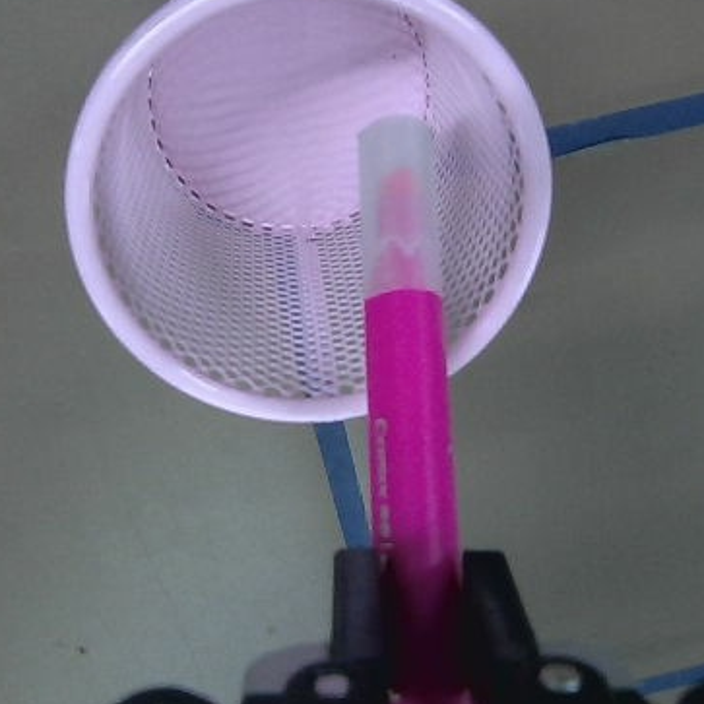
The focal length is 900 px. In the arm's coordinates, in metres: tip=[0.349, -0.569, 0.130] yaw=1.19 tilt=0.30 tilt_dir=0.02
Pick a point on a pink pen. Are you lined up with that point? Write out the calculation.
Pink pen: at (408, 367)
Spot straight below the gripper: (419, 606)
Error right in the picture ≈ 0.002 m
Error up in the picture ≈ 0.038 m
Picture right, in the arm's axes = (cos(yaw), sin(yaw)) = (cos(1.19), sin(1.19)) = (0.372, 0.928)
Picture up, in the arm's axes = (-sin(yaw), cos(yaw)) = (-0.928, 0.372)
Move = error right * picture right + error up * picture up = 0.002 * (0.372, 0.928) + 0.038 * (-0.928, 0.372) = (-0.035, 0.016) m
Goal = tip + move = (0.349, -0.569) + (-0.035, 0.016) = (0.314, -0.553) m
Length of the move = sqrt((-0.035)^2 + 0.016^2) = 0.038 m
Lined up (within 0.02 m)? 0.038 >= 0.02, so no
